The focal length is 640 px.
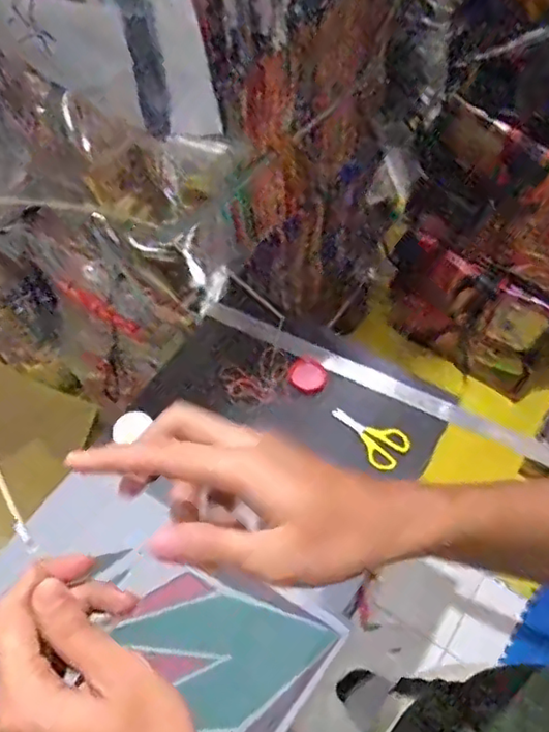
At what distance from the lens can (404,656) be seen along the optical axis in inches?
55.40

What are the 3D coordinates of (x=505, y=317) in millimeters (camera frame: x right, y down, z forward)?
(582, -121, 1591)

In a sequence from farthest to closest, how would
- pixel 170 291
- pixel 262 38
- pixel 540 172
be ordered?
pixel 540 172 → pixel 170 291 → pixel 262 38

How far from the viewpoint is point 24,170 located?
961 millimetres

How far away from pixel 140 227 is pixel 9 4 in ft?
0.99

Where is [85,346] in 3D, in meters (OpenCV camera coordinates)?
(-0.398, -0.040, 1.374)

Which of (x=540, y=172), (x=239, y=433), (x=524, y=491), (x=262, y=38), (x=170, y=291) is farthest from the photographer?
(x=540, y=172)

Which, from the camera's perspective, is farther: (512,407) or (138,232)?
(512,407)

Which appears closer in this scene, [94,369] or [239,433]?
[239,433]

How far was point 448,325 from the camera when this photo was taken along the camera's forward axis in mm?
1697

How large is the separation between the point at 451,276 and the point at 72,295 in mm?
920

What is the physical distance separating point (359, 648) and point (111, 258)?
1004 mm

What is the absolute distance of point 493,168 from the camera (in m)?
1.30

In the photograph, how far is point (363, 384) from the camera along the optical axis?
3.097 feet

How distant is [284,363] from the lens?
3.075 feet

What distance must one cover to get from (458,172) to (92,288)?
30.12 inches

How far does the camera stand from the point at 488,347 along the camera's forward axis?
1676mm

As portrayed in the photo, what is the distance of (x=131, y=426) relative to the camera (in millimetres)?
817

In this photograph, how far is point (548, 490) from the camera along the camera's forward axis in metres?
0.38

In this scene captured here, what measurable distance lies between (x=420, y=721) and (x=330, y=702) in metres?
0.97

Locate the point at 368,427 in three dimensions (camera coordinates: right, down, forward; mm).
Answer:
(134, 87, 901)

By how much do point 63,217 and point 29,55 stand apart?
298 mm

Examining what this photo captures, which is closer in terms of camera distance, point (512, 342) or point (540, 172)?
point (540, 172)
